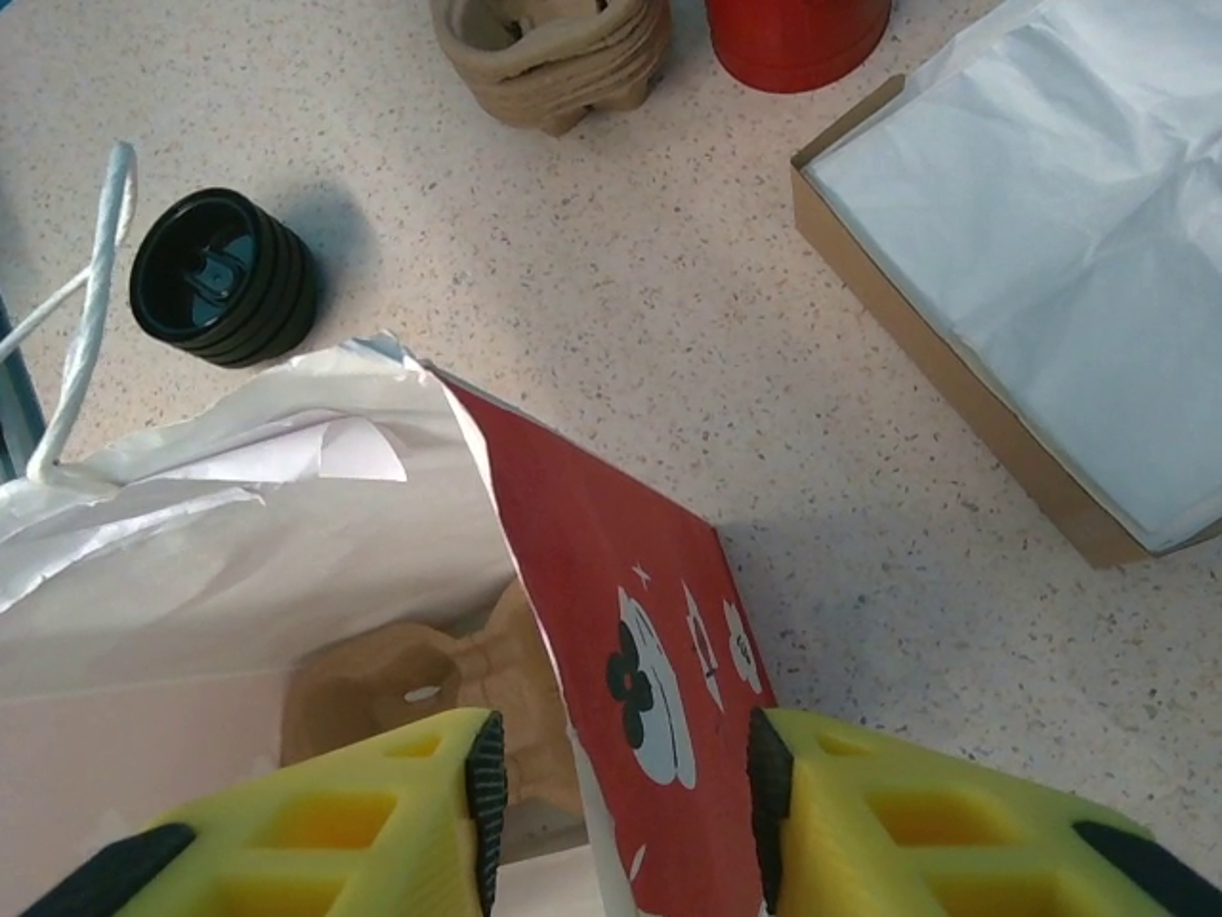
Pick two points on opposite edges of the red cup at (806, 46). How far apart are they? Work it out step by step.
Physical span ≈ 7.9 cm
Edges: (715, 46), (875, 46)
Span in the image = 875 − 715 = 160 px
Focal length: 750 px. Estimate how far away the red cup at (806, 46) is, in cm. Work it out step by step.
Distance from the camera = focal length × physical span / span in the image = 750 × 7.9 / 160 = 37.0 cm
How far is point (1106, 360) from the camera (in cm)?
27.6
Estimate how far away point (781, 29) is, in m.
0.342
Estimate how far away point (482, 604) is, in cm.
34.0
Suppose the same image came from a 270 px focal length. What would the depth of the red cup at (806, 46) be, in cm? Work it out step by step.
Distance from the camera = focal length × physical span / span in the image = 270 × 7.9 / 160 = 13.3 cm
